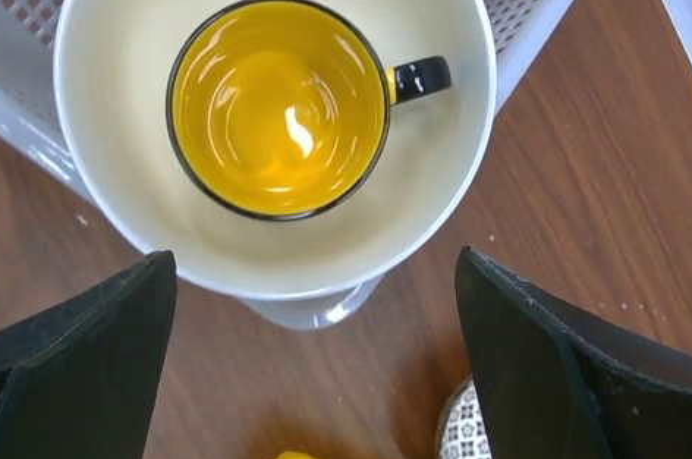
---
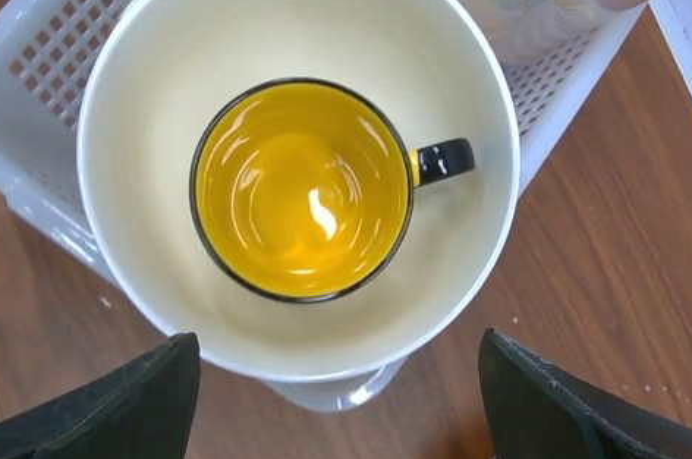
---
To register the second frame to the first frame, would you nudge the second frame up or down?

up

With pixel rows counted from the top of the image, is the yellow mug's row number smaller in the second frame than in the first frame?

no

